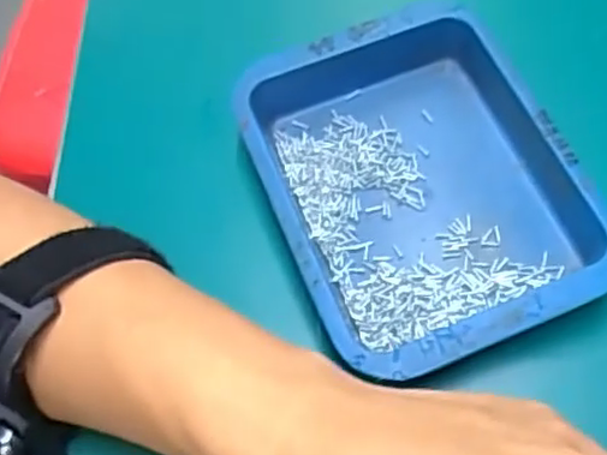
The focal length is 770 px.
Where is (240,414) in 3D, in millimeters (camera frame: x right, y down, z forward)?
(-17, 53, 218)

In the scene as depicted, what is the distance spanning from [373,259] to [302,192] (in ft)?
0.138

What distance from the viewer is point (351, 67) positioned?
0.350 metres

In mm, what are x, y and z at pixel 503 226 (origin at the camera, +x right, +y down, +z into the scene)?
(83, 0, 310)

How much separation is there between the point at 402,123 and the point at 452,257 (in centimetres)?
7.2

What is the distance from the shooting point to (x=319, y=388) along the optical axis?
22.3cm

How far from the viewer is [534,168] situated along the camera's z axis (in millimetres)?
310

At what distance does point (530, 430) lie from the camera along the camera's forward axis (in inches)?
8.14

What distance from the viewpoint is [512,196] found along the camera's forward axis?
310 millimetres

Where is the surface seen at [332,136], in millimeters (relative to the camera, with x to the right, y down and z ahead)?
(14, -40, 344)

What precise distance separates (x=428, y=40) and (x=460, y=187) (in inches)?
2.89

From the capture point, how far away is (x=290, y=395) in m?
0.220

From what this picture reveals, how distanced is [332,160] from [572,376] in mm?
136

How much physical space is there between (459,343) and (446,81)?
13.7 centimetres

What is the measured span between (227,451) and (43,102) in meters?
0.583

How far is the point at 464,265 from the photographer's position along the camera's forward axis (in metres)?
0.307

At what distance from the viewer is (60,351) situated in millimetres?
248

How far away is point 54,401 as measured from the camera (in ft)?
0.856
